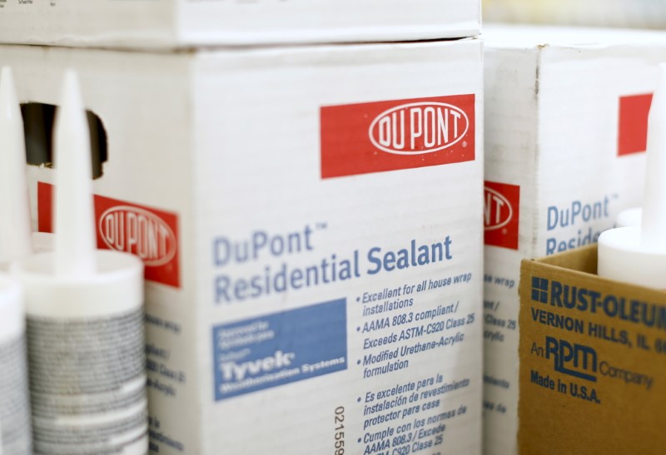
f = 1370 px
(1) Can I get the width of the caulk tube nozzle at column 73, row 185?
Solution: 16 mm
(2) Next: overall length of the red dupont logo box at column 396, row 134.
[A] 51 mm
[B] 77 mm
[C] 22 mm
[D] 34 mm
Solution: [B]
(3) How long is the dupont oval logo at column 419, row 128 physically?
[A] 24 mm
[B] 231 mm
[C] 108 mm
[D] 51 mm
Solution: [D]
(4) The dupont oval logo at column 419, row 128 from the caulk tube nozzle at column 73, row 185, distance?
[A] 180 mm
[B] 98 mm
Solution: [A]
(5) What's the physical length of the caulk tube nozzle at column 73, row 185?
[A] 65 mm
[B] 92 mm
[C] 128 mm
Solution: [B]
